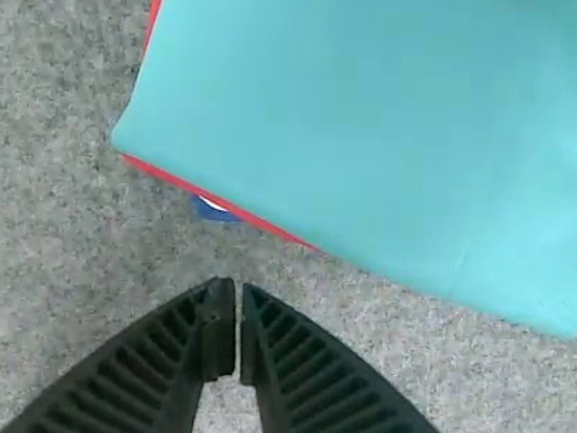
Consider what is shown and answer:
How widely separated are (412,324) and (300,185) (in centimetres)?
12.3

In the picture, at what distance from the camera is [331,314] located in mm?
268

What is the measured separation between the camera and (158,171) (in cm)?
19.1

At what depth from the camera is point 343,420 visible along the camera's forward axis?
9.5cm

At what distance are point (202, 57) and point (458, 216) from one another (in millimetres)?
80

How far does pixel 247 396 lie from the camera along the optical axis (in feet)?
0.898

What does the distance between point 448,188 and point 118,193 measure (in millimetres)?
130

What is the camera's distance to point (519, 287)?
0.574ft

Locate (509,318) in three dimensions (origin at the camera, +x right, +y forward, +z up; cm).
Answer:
(6.2, 18.3, -2.9)

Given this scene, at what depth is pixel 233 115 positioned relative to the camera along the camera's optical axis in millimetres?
172

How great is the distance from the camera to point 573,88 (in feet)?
0.517

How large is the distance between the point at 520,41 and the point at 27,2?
0.163 meters

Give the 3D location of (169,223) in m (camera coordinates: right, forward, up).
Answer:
(-0.046, 0.249, -0.003)

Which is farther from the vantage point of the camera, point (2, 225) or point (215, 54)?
point (2, 225)

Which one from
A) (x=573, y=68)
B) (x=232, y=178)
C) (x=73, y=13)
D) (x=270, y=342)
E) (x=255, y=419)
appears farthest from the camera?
(x=255, y=419)

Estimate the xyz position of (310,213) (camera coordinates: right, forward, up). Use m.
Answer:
(0.006, 0.177, 0.001)

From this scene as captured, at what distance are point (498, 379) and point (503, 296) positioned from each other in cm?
12.5

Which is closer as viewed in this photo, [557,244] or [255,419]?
[557,244]

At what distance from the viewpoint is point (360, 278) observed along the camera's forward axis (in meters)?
0.265

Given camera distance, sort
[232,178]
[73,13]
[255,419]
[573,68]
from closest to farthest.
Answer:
[573,68]
[232,178]
[73,13]
[255,419]

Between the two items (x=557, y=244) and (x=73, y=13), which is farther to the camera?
(x=73, y=13)

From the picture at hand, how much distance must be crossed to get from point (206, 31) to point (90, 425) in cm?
11.0

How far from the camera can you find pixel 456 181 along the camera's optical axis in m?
0.169
